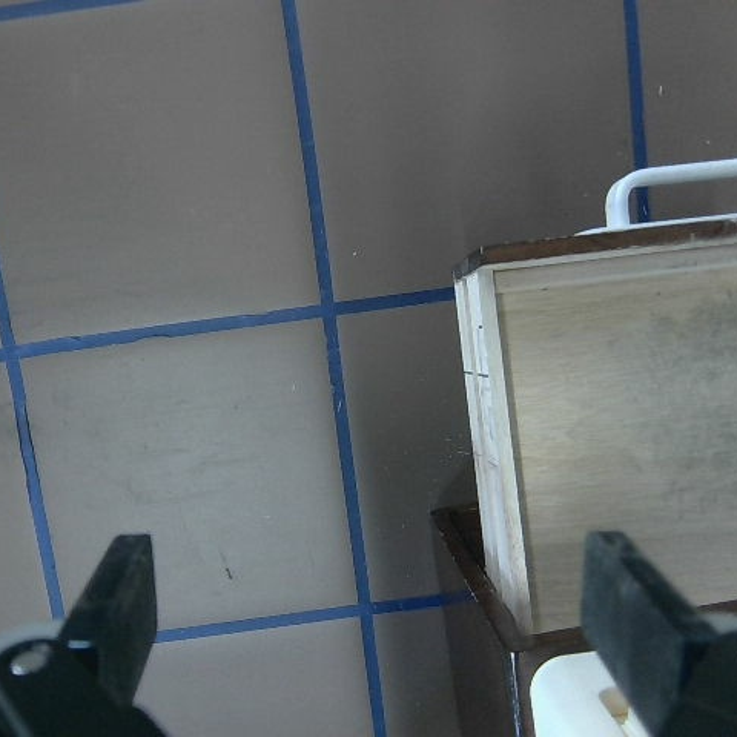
Relative to where the hand is now, is the handle at pixel (x=619, y=198) left or right?
Answer:
right
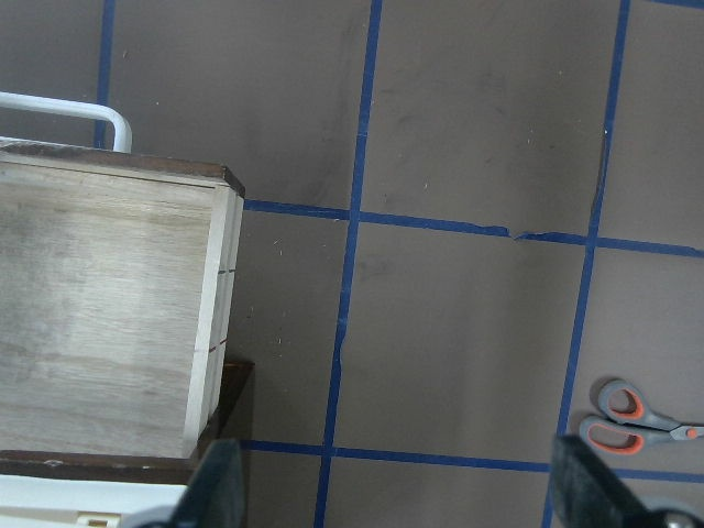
Relative to where the hand is now, is the handle at pixel (x=15, y=101) left or right?
Answer:
left
